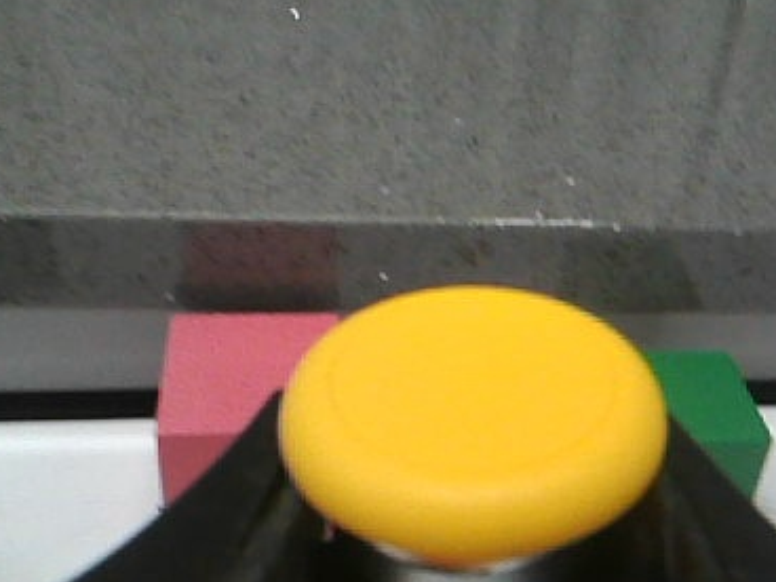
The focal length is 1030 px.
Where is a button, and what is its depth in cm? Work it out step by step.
Pixel: (467, 424)
Edge pixels: (281, 427), (665, 427)
Size in pixels = 665 - 281 = 384 px
Actual size ≈ 3.8 cm
Depth = focal length × actual size / size in pixels = 1030 × 3.8 / 384 = 10.2 cm
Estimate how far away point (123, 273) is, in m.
0.368
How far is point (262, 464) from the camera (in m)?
0.100
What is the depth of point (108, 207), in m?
0.357
